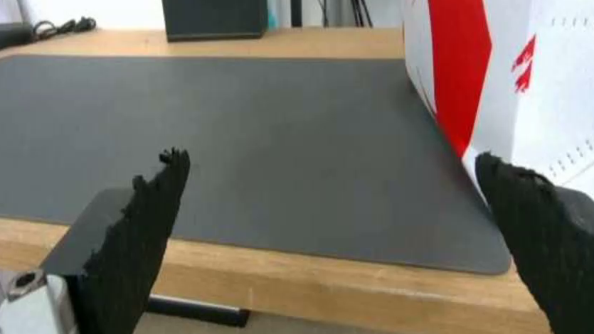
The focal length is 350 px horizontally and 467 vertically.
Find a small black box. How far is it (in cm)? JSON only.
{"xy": [207, 7], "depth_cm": 70.2}
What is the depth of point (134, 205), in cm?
9.8
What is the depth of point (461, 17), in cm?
21.2
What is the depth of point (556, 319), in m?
0.091
